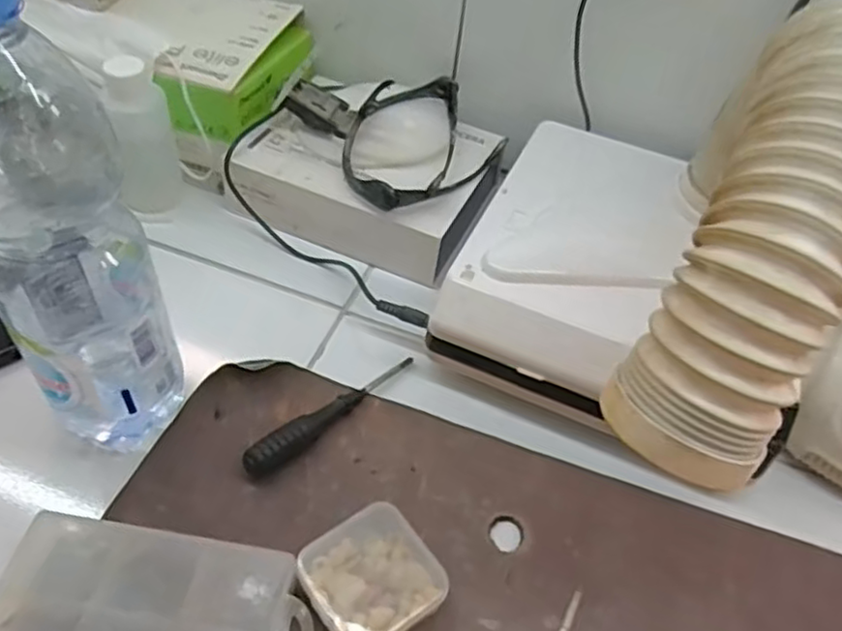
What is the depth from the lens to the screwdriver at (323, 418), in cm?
37.7
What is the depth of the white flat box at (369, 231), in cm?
49.0
